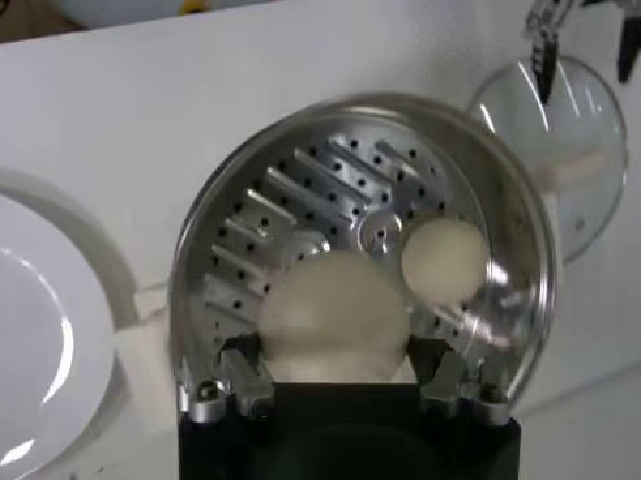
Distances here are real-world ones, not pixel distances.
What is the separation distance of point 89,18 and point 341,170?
2.536 feet

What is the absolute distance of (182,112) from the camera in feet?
1.462

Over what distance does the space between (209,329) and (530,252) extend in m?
0.269

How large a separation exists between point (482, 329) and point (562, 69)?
392mm

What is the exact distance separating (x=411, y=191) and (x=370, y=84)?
0.190 metres

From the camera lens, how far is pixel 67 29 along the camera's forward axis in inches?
36.96

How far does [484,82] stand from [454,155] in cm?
23.1

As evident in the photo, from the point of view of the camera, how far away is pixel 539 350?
345 mm

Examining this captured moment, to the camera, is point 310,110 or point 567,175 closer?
point 310,110

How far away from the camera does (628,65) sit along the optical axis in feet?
1.467

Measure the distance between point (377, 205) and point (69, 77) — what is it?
0.324 meters

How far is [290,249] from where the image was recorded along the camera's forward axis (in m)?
0.346

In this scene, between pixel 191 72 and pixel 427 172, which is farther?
pixel 191 72

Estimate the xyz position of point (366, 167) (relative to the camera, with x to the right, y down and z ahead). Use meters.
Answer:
(0.038, -0.060, 0.359)

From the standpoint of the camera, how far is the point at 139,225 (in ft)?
1.472

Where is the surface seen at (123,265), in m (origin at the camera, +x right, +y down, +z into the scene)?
(-0.210, 0.027, 0.450)

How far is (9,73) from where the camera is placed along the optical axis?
1.301 ft

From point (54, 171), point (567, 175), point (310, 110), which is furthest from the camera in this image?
point (567, 175)

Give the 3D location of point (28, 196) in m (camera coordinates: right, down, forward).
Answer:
(-0.289, -0.043, 0.415)

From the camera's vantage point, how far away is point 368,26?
0.492 m

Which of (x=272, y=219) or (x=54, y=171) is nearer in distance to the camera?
(x=272, y=219)

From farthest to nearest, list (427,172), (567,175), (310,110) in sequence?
(567,175) > (427,172) > (310,110)

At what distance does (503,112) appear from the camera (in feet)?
1.818
